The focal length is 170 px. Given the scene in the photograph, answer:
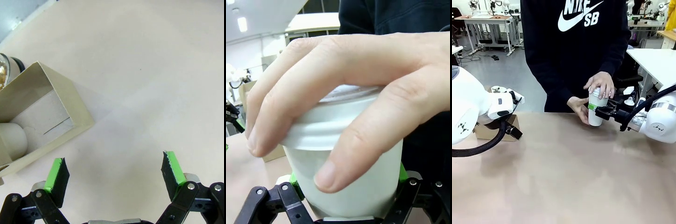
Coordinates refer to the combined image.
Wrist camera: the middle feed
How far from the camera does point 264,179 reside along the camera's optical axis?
1.211 feet

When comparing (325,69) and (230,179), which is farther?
(230,179)

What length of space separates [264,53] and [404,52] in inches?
258.33

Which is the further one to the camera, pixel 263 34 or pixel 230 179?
pixel 263 34

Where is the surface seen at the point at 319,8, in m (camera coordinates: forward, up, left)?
(5.827, 4.094, 0.760)

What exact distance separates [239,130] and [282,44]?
20.722 ft

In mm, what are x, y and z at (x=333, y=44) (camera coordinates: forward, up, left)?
(81, 34, 3)

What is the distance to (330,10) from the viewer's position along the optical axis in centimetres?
602.4

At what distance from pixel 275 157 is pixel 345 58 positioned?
450 millimetres

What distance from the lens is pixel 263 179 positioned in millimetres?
368

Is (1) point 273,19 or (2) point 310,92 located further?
(1) point 273,19

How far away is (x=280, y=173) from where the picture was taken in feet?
1.261

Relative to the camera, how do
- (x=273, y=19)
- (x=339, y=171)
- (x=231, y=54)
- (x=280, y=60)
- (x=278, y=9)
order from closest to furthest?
(x=339, y=171) < (x=280, y=60) < (x=278, y=9) < (x=273, y=19) < (x=231, y=54)

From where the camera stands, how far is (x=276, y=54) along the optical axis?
585.0cm

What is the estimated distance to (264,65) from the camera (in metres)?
5.716

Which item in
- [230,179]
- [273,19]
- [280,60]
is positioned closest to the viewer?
[280,60]

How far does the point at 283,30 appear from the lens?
5.562 m

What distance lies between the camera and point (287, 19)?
4.300 metres

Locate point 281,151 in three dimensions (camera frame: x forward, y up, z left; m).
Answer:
(0.466, -0.113, 0.164)

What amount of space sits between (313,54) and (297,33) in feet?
22.556

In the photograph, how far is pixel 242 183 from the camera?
14.12 inches

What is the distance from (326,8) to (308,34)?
1.354m

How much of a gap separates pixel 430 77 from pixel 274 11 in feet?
14.278
